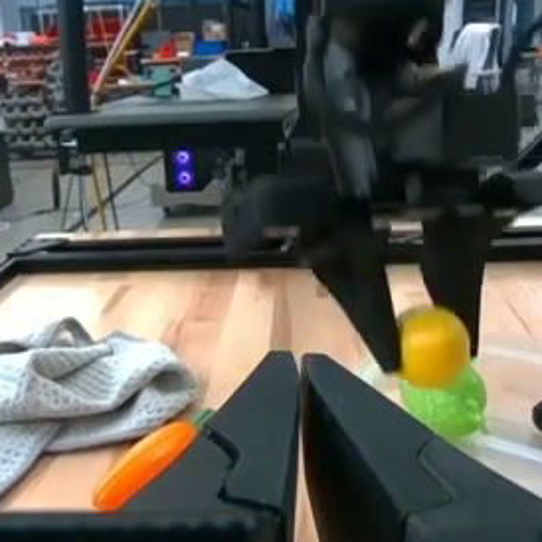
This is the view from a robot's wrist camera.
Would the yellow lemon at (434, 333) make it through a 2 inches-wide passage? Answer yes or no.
Yes

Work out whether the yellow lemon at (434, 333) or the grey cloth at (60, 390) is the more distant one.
The grey cloth

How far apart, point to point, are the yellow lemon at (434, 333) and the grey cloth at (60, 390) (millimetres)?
Approximately 254 millimetres

